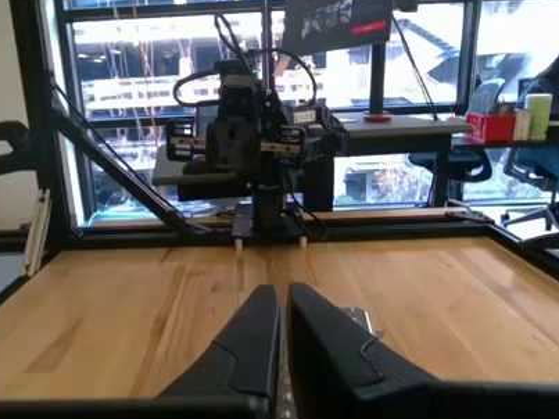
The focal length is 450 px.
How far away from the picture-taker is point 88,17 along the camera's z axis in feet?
10.227

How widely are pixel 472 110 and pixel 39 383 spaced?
2.937 m

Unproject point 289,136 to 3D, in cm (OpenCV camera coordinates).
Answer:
(1.1, -9.5, 59.9)

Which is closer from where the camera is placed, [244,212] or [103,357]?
[103,357]

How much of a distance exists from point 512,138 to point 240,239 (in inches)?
79.31

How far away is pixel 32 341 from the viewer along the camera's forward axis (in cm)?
45.2

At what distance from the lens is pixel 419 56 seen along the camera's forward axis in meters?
3.418

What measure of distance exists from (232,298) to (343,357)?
50.4cm

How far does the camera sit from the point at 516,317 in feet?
1.699

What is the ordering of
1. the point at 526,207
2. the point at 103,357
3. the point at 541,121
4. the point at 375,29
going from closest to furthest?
the point at 103,357 < the point at 375,29 < the point at 541,121 < the point at 526,207

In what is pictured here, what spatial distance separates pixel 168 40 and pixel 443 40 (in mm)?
1975

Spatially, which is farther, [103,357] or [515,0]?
[515,0]

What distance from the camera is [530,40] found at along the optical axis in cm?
340.4

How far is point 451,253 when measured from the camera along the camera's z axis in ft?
2.323

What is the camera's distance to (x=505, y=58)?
3434mm

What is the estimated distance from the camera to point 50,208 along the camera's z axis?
68.8 centimetres

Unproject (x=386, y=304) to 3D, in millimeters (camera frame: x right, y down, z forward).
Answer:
(125, 113, 545)

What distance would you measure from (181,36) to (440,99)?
1955 millimetres

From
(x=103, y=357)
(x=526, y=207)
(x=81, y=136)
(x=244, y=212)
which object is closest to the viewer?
(x=103, y=357)

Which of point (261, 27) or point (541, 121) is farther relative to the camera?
point (261, 27)

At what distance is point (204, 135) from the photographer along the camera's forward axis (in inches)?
23.48

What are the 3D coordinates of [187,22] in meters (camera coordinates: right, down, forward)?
(-0.654, -1.320, 3.173)

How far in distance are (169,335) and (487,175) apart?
2812 millimetres
